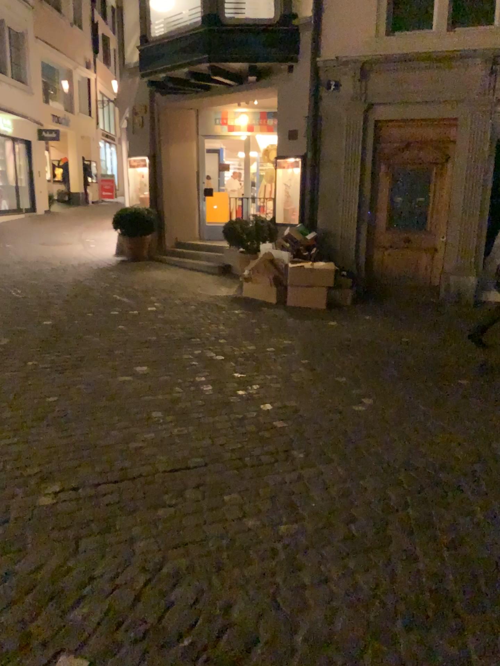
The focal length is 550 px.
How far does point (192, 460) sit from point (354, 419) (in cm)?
117

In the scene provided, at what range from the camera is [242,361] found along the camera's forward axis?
4.67m

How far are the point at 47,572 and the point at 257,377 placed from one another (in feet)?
8.02

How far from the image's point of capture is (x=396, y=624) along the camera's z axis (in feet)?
6.06

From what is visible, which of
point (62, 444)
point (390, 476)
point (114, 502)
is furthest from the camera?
point (62, 444)

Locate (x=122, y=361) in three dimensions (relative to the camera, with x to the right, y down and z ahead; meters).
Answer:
(-1.03, 0.29, 4.53)

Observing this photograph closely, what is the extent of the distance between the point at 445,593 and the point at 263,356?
2.98m

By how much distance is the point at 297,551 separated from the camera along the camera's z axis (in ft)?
7.23

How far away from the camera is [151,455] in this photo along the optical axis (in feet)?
9.75

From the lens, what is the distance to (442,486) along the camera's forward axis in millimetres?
2738

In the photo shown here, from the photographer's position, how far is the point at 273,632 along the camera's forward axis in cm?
180

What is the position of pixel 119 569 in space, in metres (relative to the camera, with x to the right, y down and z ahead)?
(-0.48, 0.91, 2.07)

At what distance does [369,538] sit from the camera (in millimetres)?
2295

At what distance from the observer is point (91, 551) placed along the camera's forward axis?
2.17 meters

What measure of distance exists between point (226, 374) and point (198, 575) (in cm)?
233

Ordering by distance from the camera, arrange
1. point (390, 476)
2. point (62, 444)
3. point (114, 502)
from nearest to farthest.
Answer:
point (114, 502) → point (390, 476) → point (62, 444)

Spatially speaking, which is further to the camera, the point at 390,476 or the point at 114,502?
the point at 390,476

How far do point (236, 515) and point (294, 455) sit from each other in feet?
2.22

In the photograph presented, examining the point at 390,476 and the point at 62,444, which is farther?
the point at 62,444

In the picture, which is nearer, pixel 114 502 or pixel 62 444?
pixel 114 502

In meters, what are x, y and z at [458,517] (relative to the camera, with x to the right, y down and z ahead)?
(0.93, 0.86, 2.47)

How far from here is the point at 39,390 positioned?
3.87 m

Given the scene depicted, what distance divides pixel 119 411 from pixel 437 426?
6.62 feet
